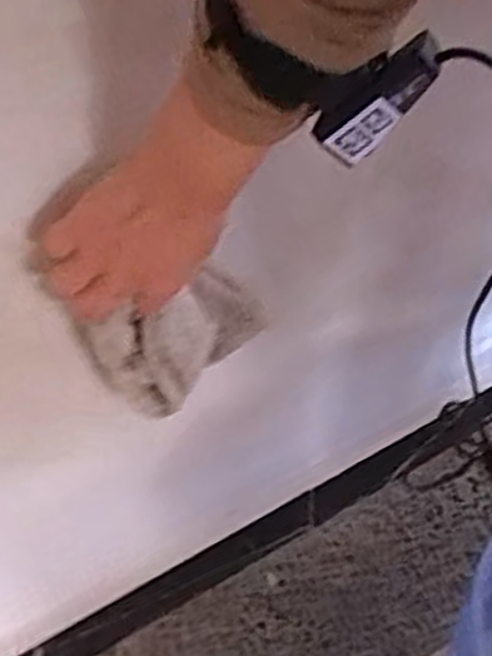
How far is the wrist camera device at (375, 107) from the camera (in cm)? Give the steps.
Endpoints: (321, 147), (438, 48)
Physical size ~ 7.3 cm
Size in the image = sqrt((438 - 321)**2 + (147 - 48)**2) = 153 px
Focal length ~ 870 px
Distance = focal length * physical size / size in the image = 870 * 7.3 / 153 = 41.5 cm
